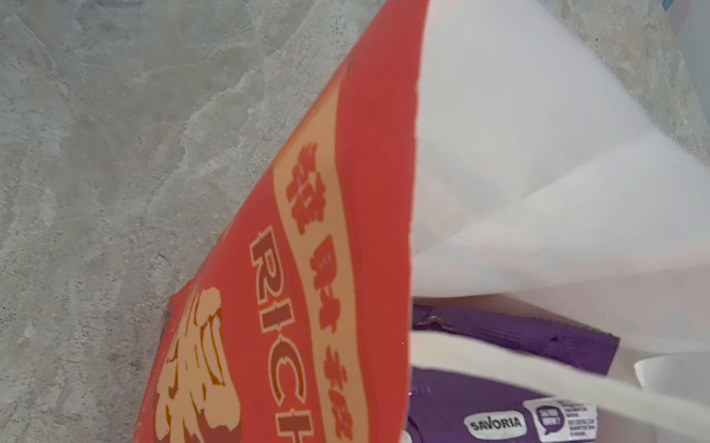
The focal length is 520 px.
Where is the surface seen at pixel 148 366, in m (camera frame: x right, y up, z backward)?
(-0.124, -0.081, -0.297)

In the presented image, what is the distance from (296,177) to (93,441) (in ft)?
0.82

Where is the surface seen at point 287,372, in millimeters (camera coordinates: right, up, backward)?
(-13, -27, -95)

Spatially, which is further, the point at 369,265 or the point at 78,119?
the point at 78,119

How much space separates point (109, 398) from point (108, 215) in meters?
0.10

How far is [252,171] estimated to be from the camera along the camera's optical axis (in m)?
0.38

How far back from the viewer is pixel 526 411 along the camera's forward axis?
170 mm

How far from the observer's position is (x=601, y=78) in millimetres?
103

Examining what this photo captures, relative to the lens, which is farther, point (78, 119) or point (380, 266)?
point (78, 119)

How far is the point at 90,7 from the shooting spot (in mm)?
364

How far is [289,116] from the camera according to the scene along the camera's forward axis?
15.98 inches

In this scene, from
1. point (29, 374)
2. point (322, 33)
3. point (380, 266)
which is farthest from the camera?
point (322, 33)

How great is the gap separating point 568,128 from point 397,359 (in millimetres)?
59

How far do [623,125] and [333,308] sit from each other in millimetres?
66

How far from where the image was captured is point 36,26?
34.2 centimetres

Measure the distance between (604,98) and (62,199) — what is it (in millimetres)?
303

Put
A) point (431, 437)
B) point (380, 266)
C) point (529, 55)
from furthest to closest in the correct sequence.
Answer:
point (431, 437) > point (529, 55) > point (380, 266)

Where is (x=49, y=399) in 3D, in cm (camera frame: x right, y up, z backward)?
(-16.8, -9.2, -26.8)

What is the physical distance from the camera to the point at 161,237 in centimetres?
33.0

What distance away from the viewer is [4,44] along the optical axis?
32.9cm

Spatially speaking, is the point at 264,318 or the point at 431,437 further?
the point at 431,437

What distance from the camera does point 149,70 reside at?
14.46 inches

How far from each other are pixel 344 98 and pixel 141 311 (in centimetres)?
26.2
